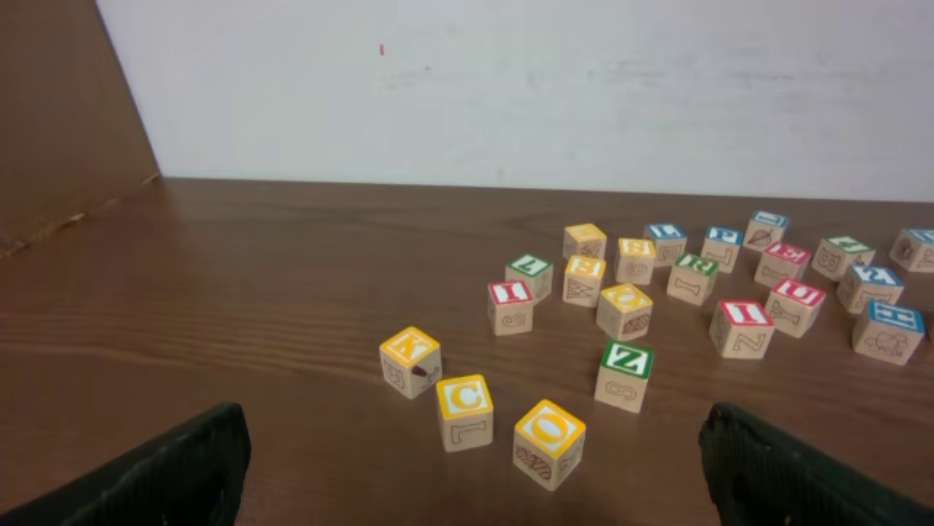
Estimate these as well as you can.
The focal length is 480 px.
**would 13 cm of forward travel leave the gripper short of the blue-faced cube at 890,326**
Yes.

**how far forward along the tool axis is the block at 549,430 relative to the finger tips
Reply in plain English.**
The fingertips would draw level with the block at 549,430 after a forward move of 12.1 cm.

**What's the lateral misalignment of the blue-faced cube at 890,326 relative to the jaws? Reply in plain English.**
Lining my fingers up with the blue-faced cube at 890,326 takes a sideways move of 29.1 cm right.

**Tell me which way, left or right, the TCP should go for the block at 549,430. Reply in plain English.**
From the hand's current position, the block at 549,430 is to the right.

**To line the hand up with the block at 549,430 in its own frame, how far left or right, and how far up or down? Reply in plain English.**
Aligning the claw with the block at 549,430 in gripper coordinates takes 4.3 cm right and 12.2 cm down.

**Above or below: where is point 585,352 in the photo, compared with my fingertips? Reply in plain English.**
In the photo, point 585,352 is above the fingertips.

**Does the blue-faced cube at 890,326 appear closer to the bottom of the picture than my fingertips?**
No.

